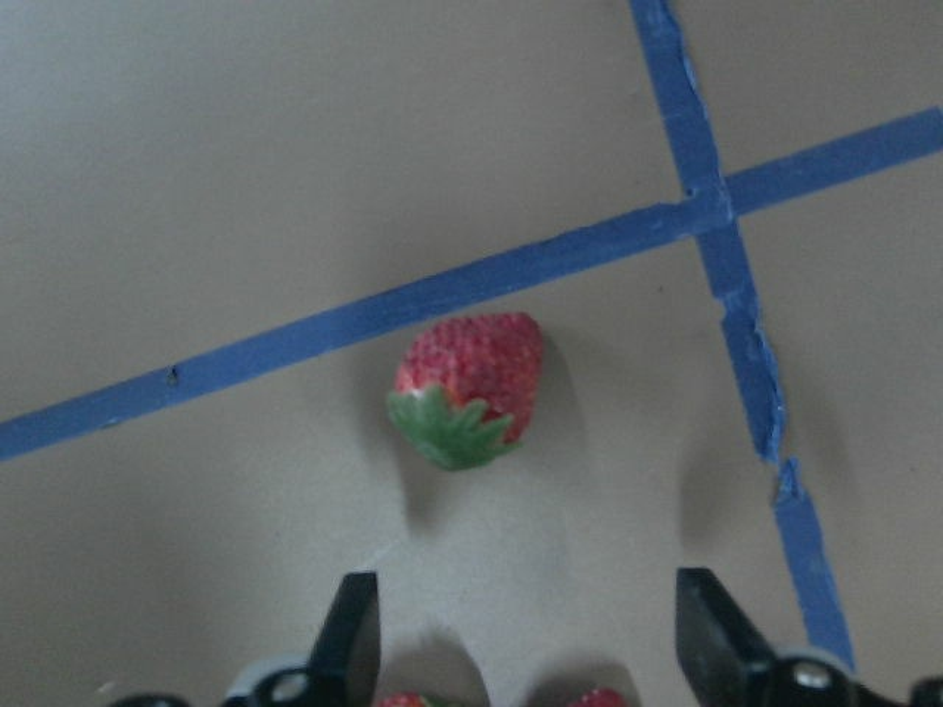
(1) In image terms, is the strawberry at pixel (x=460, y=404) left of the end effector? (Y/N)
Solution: Y
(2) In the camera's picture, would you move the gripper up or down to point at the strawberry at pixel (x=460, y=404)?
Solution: up
